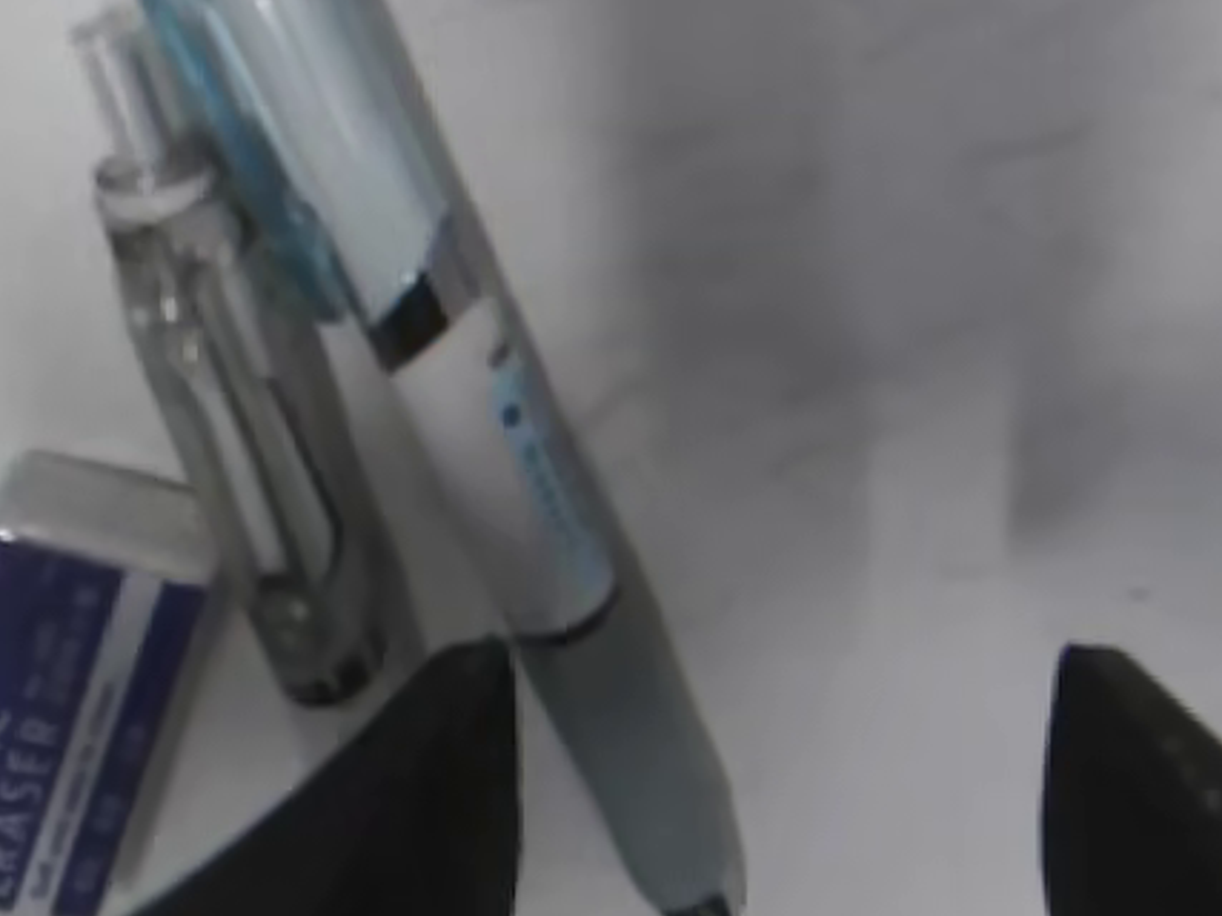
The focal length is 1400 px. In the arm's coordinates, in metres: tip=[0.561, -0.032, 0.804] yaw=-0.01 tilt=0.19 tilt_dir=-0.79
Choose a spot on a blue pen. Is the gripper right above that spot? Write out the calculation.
Blue pen: pixel (419, 350)
Going straight down, the gripper lands at: (732, 529)
Offset right in the image: about -0.030 m
Offset up in the image: about 0.028 m
Image right, in the arm's axes = (cos(yaw), sin(yaw)) = (cos(-0.01), sin(-0.01)) = (1.000, -0.010)
Image up, in the arm's axes = (-sin(yaw), cos(yaw)) = (0.010, 1.000)
Move = offset right * image right + offset up * image up = -0.030 * (1.000, -0.010) + 0.028 * (0.010, 1.000) = (-0.030, 0.028) m
Target = tip + move = (0.561, -0.032) + (-0.030, 0.028) = (0.531, -0.004) m
Distance to move = sqrt((-0.030)^2 + 0.028^2) = 0.041 m
Lined up (within 0.02 m)? 0.041 >= 0.02, so no
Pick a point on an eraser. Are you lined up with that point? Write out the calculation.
Eraser: pixel (47, 722)
Going straight down, the gripper lands at: (732, 529)
Offset right in the image: about -0.069 m
Offset up in the image: about -0.010 m
Image right, in the arm's axes = (cos(yaw), sin(yaw)) = (cos(-0.01), sin(-0.01)) = (1.000, -0.010)
Image up, in the arm's axes = (-sin(yaw), cos(yaw)) = (0.010, 1.000)
Move = offset right * image right + offset up * image up = -0.069 * (1.000, -0.010) + (-0.010) * (0.010, 1.000) = (-0.069, -0.009) m
Target = tip + move = (0.561, -0.032) + (-0.069, -0.009) = (0.492, -0.041) m
Distance to move = sqrt((-0.069)^2 + (-0.009)^2) = 0.070 m
Lined up (within 0.02 m)? 0.070 >= 0.02, so no
